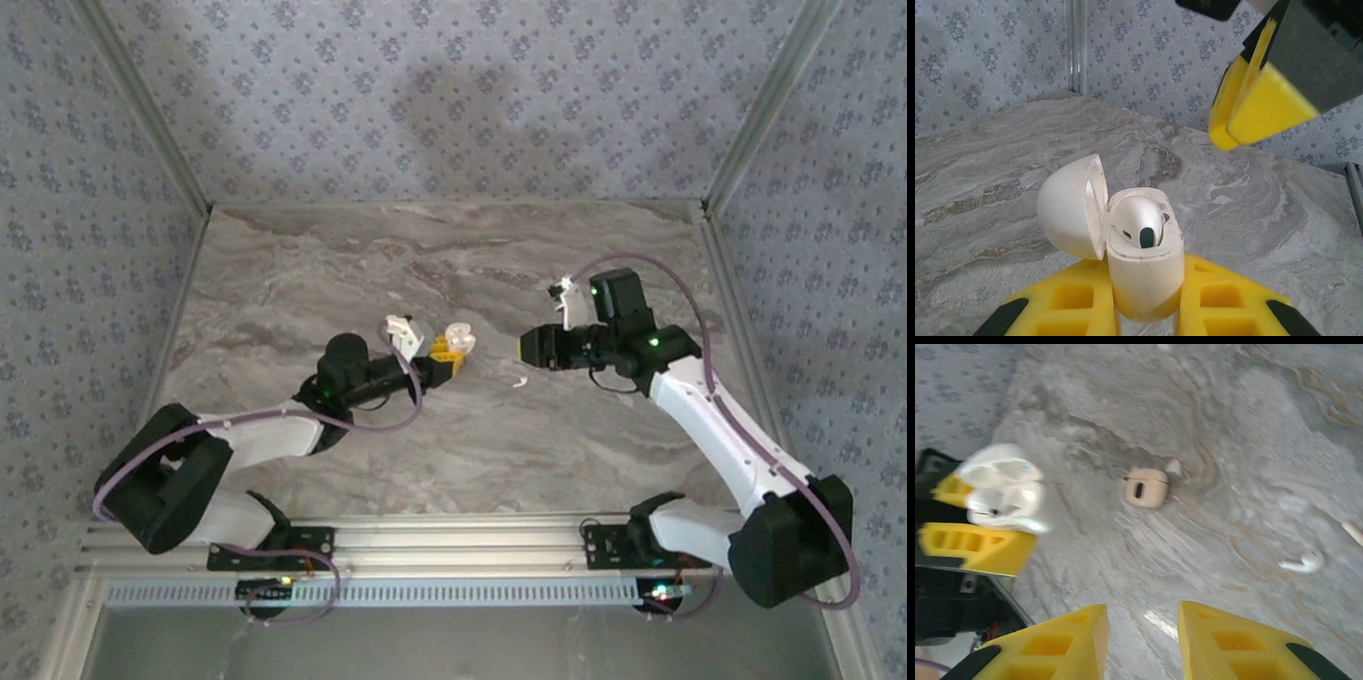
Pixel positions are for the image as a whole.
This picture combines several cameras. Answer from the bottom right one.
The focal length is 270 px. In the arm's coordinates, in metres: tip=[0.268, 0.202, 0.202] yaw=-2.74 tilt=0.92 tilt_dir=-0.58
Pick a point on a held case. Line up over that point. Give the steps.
Held case: at (1002, 494)
Spot straight below the gripper: (1270, 598)
Gap right in the image: about -0.080 m
Gap up in the image: about 0.058 m
Image right, in the arm's axes = (cos(yaw), sin(yaw)) = (cos(-2.74), sin(-2.74)) = (-0.920, -0.391)
Image up, in the arm's axes = (-sin(yaw), cos(yaw)) = (0.391, -0.920)
Move = gap right * image right + gap up * image up = -0.080 * (-0.920, -0.391) + 0.058 * (0.391, -0.920) = (0.096, -0.022) m
Target = tip + move = (0.268, 0.202) + (0.096, -0.022) = (0.364, 0.180) m
Distance to move = sqrt(0.096^2 + (-0.022)^2) = 0.098 m
Lined up before the move (within 0.02 m)? 0.098 >= 0.02, so no
